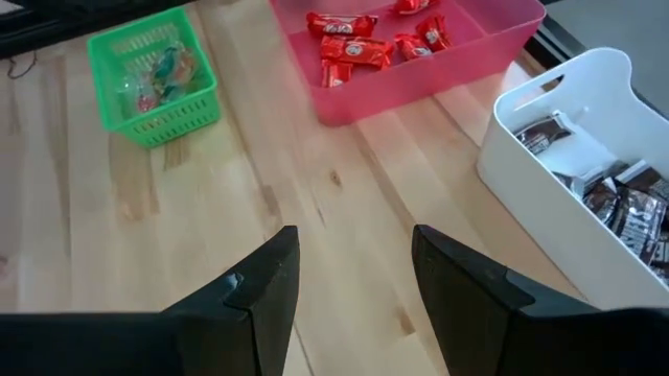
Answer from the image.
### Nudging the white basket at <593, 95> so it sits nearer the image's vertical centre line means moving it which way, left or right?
left

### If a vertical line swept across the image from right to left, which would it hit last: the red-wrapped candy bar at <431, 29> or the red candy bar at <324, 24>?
the red candy bar

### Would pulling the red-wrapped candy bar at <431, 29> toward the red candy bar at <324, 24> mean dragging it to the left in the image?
yes

